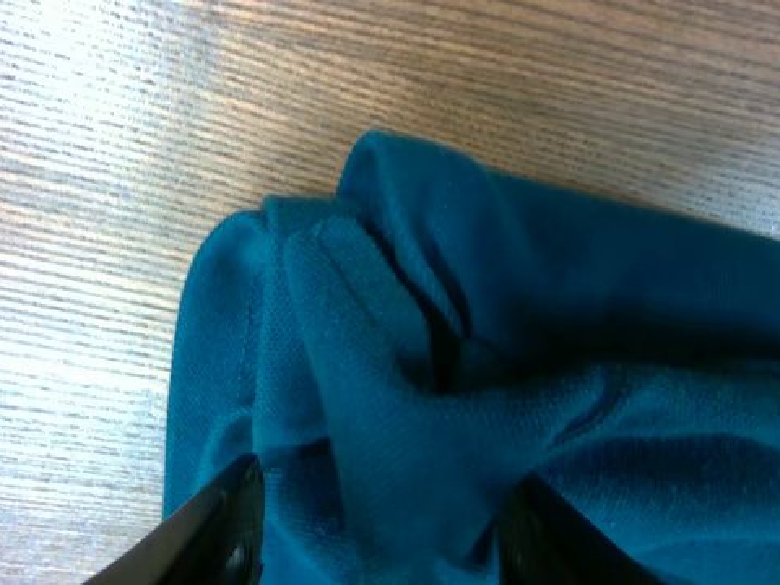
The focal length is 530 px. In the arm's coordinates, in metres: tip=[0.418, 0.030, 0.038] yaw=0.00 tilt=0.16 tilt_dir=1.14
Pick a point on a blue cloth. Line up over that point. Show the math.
Blue cloth: at (463, 327)
Spot straight below the gripper: (375, 466)
Gap right in the picture ~ 0.022 m
Gap up in the picture ~ 0.017 m
Picture right, in the arm's axes = (cos(yaw), sin(yaw)) = (cos(0.00), sin(0.00)) = (1.000, 0.000)
Picture up, in the arm's axes = (-sin(yaw), cos(yaw)) = (0.000, 1.000)
Move = gap right * picture right + gap up * picture up = 0.022 * (1.000, 0.000) + 0.017 * (0.000, 1.000) = (0.022, 0.017) m
Goal = tip + move = (0.418, 0.030) + (0.022, 0.017) = (0.440, 0.047) m
Distance to move = sqrt(0.022**2 + 0.017**2) = 0.028 m
Lined up before the move (within 0.02 m)? 0.028 >= 0.02, so no
